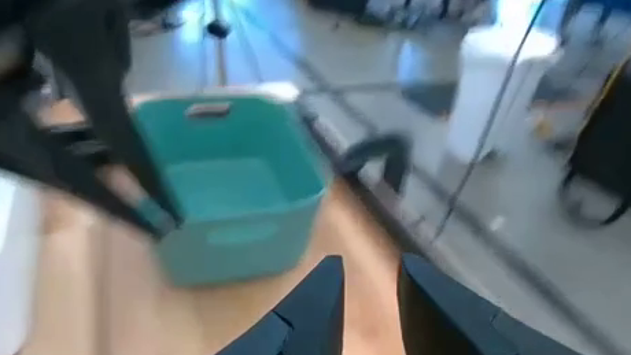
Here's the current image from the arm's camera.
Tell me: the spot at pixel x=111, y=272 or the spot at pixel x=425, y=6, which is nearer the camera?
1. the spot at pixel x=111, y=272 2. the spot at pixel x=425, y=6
1
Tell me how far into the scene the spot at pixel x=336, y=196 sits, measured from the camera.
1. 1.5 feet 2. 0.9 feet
1
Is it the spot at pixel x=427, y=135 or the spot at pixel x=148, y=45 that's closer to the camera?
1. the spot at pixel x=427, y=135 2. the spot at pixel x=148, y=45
1
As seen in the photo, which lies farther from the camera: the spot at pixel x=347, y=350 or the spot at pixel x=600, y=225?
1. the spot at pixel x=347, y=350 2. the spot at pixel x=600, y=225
2
